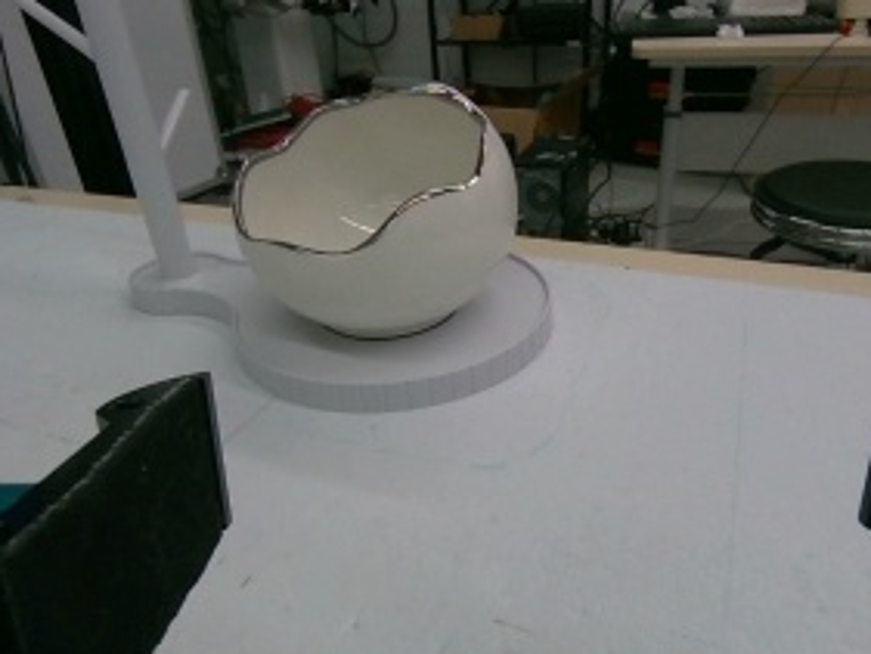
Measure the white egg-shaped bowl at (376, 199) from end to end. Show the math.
Real size: about 12.3 cm
Edges: (239, 244), (516, 189)
Apparent size = sqrt((516 - 239)^2 + (244 - 189)^2) = 282 px
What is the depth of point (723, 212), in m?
2.27
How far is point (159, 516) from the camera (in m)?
0.07
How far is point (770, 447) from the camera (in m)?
0.27
